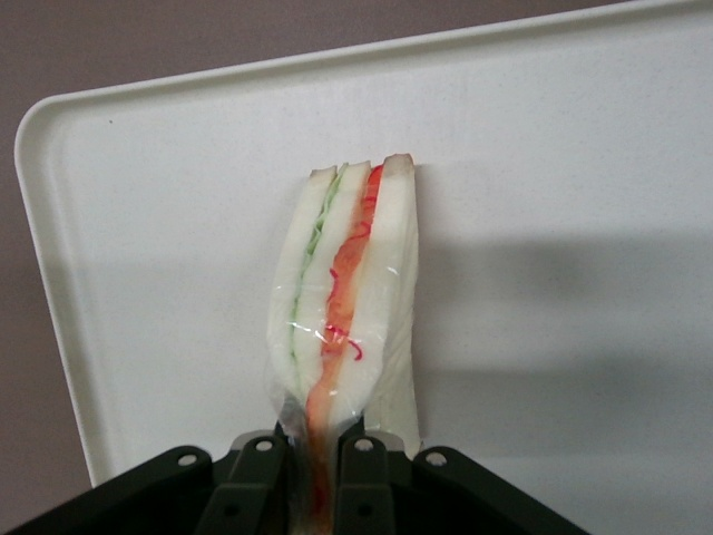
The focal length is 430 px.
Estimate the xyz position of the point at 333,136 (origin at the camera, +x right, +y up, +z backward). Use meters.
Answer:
(-0.012, 0.064, -0.202)

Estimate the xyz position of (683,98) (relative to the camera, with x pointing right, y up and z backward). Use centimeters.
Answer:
(12.8, 6.9, -17.0)

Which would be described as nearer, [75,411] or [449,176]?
[449,176]

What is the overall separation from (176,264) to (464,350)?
0.517 feet

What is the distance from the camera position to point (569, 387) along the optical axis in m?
0.203

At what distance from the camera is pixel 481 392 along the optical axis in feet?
0.696

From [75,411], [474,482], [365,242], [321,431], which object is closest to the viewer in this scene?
[474,482]

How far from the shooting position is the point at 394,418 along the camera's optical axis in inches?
6.28

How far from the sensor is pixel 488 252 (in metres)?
0.198

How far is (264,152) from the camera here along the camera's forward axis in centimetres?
21.1

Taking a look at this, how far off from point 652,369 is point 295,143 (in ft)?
0.637

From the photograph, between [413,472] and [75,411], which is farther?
[75,411]

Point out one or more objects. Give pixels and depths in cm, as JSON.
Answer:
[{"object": "wrapped triangular white-bread sandwich", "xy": [347, 307], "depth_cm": 14.7}]

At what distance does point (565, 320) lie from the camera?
197mm

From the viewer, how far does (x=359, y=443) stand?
11.8cm

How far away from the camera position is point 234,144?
21.3cm

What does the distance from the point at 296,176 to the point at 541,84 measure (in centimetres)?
11.5

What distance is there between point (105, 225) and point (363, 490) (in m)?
0.216
